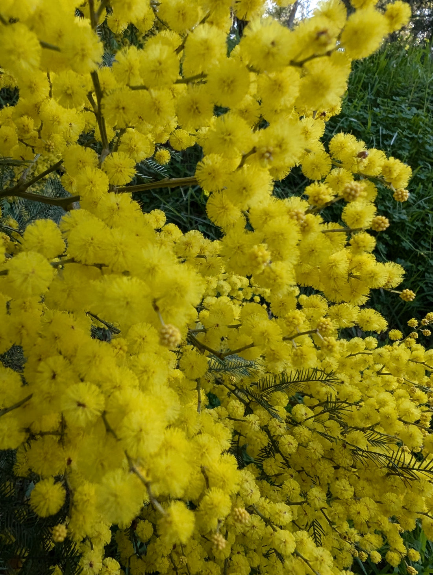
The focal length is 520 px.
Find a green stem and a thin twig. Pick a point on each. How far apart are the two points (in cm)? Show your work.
Green stem: pixel (157, 184), depth ≈ 14.3 cm
Thin twig: pixel (99, 115), depth ≈ 14.0 cm
Offset across the image ≈ 2.4 cm
Depth offset = 14.3 - 14.0 = 0.3 cm
Distance = √(offset across the image² + depth offset²) = √(2.4² + 0.3²) = 2.4 cm
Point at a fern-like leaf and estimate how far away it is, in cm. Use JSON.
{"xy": [295, 380], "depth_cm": 19.8}
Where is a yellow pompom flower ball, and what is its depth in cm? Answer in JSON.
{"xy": [29, 274], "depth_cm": 11.1}
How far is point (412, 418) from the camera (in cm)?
19.8
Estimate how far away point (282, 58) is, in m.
0.111
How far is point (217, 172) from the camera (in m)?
0.128
